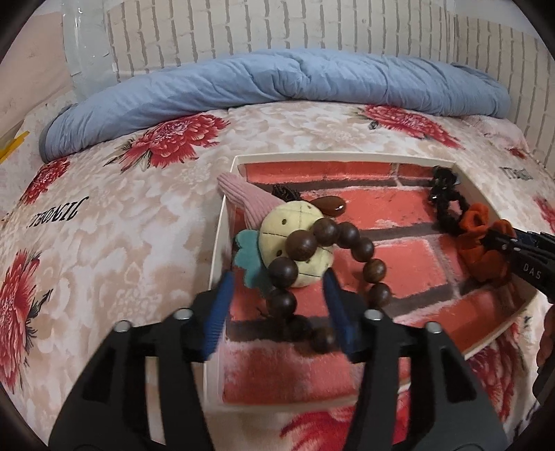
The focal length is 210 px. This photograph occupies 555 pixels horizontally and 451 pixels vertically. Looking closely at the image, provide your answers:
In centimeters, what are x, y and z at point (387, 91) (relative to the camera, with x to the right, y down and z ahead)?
(31.6, -37.3, 47.3)

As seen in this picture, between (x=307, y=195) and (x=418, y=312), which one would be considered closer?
(x=418, y=312)

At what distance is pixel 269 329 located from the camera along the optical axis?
13.6cm

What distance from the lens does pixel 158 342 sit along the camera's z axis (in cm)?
5.8

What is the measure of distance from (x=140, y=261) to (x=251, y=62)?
1.764 ft

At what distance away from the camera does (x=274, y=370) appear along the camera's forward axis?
0.115 meters

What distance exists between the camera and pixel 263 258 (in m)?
0.138

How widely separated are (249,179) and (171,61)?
88.9cm

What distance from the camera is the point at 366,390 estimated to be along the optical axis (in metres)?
0.043

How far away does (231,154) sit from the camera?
31.1cm

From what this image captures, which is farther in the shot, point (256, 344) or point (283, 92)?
point (283, 92)

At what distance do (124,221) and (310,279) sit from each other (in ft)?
0.747

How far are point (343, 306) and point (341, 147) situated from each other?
282mm

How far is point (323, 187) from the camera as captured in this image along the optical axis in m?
0.241

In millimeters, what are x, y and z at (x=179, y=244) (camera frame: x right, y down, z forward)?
(-94, 23, 191)

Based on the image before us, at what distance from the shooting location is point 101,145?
1.520 ft

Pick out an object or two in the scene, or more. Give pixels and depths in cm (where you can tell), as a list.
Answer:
- white box (222, 222): 16.7 cm
- amber drop clip (332, 206): 20.9 cm
- pink hat (253, 197): 17.2 cm
- white brick wall (277, 24)
- clear plastic container (86, 52)
- rolled blue quilt (277, 76): 45.6 cm

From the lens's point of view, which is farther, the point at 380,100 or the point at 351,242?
the point at 380,100
